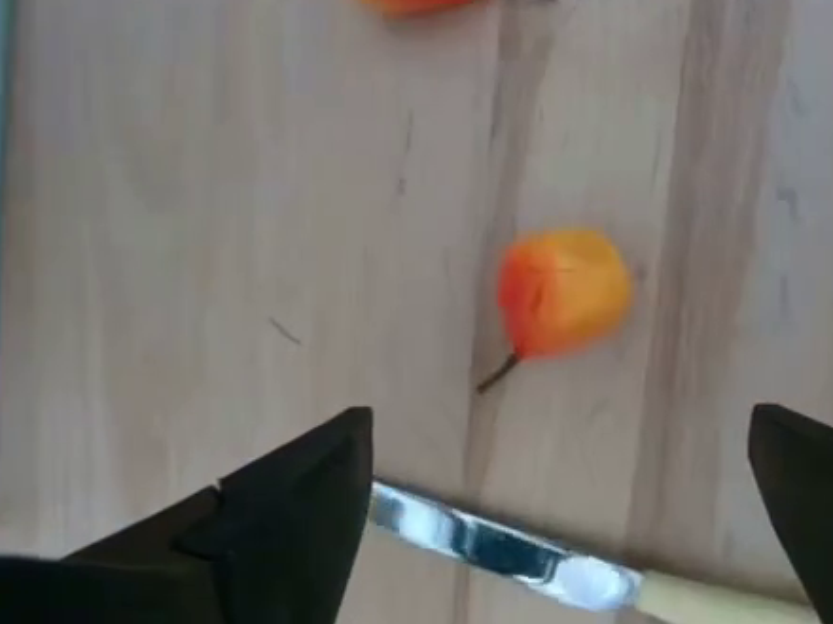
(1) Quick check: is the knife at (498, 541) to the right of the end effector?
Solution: No.
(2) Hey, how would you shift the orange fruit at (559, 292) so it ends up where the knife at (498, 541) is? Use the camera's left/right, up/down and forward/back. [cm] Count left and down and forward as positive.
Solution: [+1, +7, +3]
